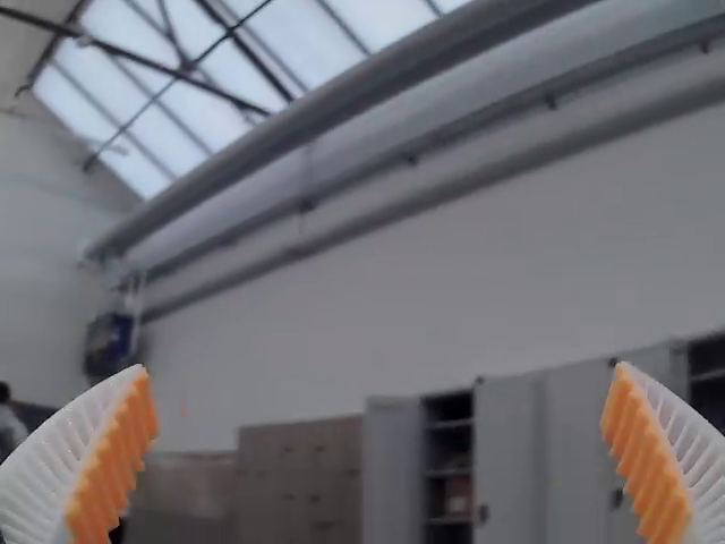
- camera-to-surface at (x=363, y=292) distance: 17.9 feet
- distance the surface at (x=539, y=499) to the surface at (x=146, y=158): 20.5 feet
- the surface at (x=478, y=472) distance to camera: 11.8 feet
